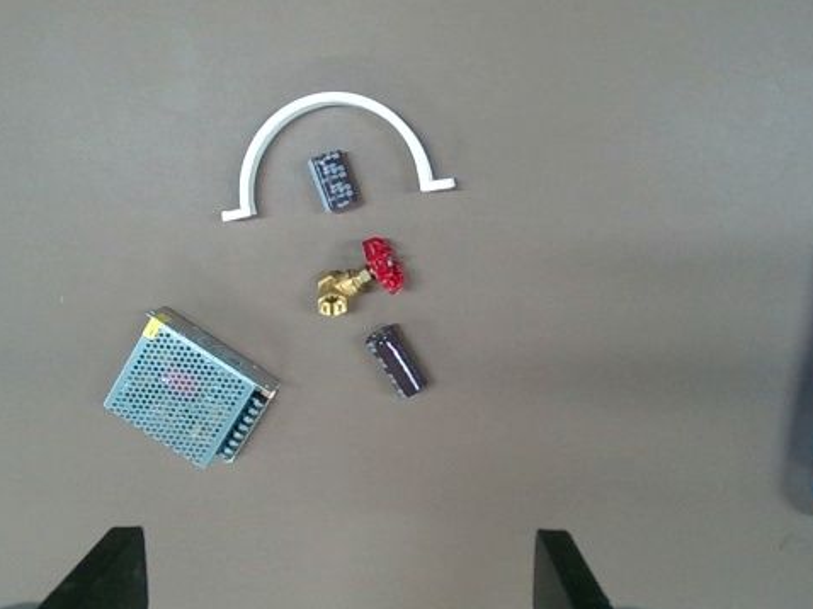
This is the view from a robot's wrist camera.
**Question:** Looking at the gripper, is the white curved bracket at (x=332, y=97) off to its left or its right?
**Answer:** Left.

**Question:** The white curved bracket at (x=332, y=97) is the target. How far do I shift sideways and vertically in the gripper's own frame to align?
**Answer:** Left by 3.1 centimetres and up by 20.8 centimetres.

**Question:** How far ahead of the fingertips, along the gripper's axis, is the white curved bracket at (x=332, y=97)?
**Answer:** 39.6 centimetres.

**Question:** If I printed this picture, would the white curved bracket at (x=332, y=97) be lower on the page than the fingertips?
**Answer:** No.

